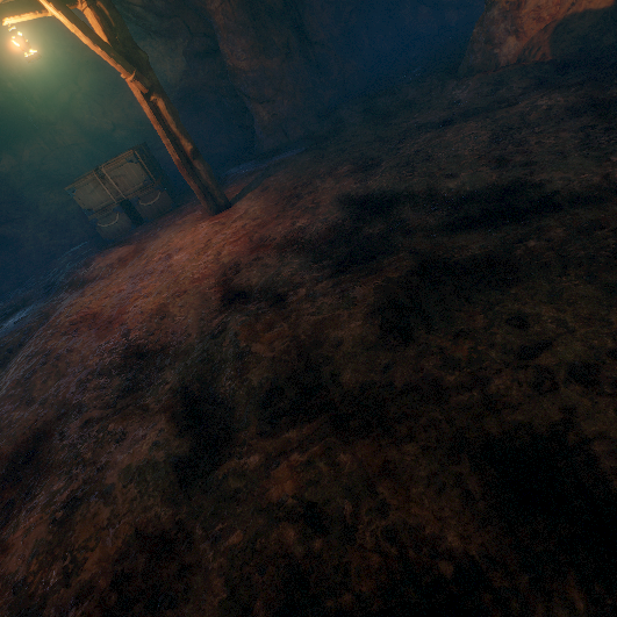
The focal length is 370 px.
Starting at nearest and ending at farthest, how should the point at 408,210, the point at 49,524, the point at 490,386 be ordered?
the point at 490,386
the point at 49,524
the point at 408,210

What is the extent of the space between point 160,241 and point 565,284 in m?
7.63

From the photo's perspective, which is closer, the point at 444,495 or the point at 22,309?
the point at 444,495

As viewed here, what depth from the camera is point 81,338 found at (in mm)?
5708

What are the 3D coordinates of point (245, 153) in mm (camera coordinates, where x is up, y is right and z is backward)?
(5075, -2071, -12214)

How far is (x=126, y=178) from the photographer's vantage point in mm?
9842

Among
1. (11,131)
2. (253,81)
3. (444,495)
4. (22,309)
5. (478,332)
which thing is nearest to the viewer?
(444,495)

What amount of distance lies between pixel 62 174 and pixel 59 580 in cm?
1388

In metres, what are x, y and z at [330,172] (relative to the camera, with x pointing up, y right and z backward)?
(2.56, 0.41, -7.00)

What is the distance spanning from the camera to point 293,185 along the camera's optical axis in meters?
7.51

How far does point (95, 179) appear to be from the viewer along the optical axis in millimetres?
9704

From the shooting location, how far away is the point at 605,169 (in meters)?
3.65

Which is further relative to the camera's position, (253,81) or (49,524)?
(253,81)

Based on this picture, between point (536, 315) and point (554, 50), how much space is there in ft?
21.9

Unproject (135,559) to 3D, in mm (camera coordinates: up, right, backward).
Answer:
(-1688, -1165, -2510)

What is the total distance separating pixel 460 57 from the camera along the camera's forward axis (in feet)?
31.9

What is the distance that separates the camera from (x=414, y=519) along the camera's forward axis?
2002 millimetres

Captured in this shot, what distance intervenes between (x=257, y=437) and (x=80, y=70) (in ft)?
44.8

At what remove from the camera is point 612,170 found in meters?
3.60

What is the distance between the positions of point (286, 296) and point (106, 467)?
2.35 metres

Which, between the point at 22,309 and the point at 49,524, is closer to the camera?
the point at 49,524

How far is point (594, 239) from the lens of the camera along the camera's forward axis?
3004 mm

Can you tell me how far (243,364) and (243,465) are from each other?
104 cm
